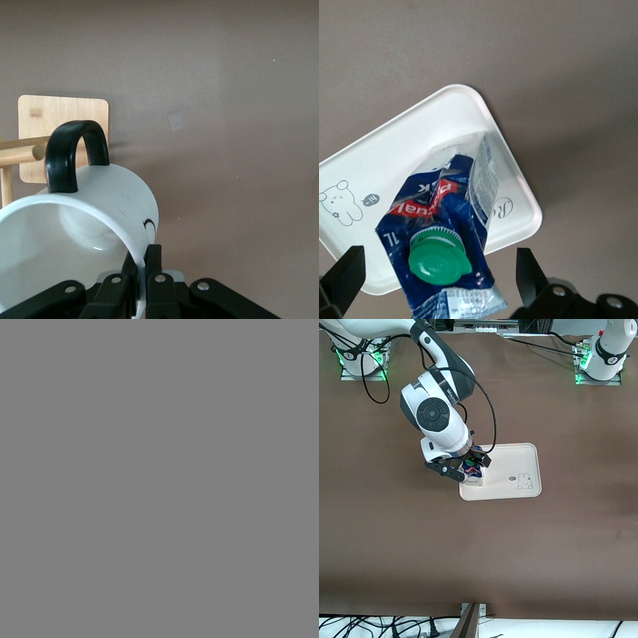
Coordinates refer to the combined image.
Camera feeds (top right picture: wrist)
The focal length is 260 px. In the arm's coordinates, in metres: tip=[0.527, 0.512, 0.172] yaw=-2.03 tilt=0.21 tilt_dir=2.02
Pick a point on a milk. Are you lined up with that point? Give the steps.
Milk: pixel (445, 226)
Going straight down, the gripper lands at: (443, 254)
Gap right in the picture ~ 0.005 m
Gap up in the picture ~ 0.030 m
Picture right, in the arm's axes = (cos(yaw), sin(yaw)) = (cos(-2.03), sin(-2.03)) = (-0.443, -0.896)
Picture up, in the arm's axes = (-sin(yaw), cos(yaw)) = (0.896, -0.443)
Move = gap right * picture right + gap up * picture up = 0.005 * (-0.443, -0.896) + 0.030 * (0.896, -0.443) = (0.025, -0.018) m
Target = tip + move = (0.527, 0.512) + (0.025, -0.018) = (0.552, 0.494) m
Length of the move = sqrt(0.025**2 + (-0.018)**2) = 0.031 m
Lined up (within 0.02 m)? 0.031 >= 0.02, so no
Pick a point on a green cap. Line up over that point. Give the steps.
Green cap: pixel (437, 261)
Going straight down, the gripper lands at: (443, 254)
Gap right in the picture ~ 0.003 m
Gap up in the picture ~ 0.015 m (measured in the arm's xy plane; from this camera angle, the point appears below the landing spot)
Picture right, in the arm's axes = (cos(yaw), sin(yaw)) = (cos(-2.03), sin(-2.03)) = (-0.443, -0.896)
Picture up, in the arm's axes = (-sin(yaw), cos(yaw)) = (0.896, -0.443)
Move = gap right * picture right + gap up * picture up = 0.003 * (-0.443, -0.896) + 0.015 * (0.896, -0.443) = (0.012, -0.009) m
Target = tip + move = (0.527, 0.512) + (0.012, -0.009) = (0.539, 0.503) m
Length of the move = sqrt(0.012**2 + (-0.009)**2) = 0.015 m
Lined up before moving (within 0.02 m)? 0.015 < 0.02, so yes
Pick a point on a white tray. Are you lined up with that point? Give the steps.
White tray: pixel (406, 166)
Going straight down, the gripper lands at: (443, 254)
Gap right in the picture ~ -0.080 m
Gap up in the picture ~ 0.003 m
Picture right, in the arm's axes = (cos(yaw), sin(yaw)) = (cos(-2.03), sin(-2.03)) = (-0.443, -0.896)
Picture up, in the arm's axes = (-sin(yaw), cos(yaw)) = (0.896, -0.443)
Move = gap right * picture right + gap up * picture up = -0.080 * (-0.443, -0.896) + 0.003 * (0.896, -0.443) = (0.038, 0.070) m
Target = tip + move = (0.527, 0.512) + (0.038, 0.070) = (0.565, 0.582) m
Length of the move = sqrt(0.038**2 + 0.070**2) = 0.080 m
Lined up (within 0.02 m)? 0.080 >= 0.02, so no
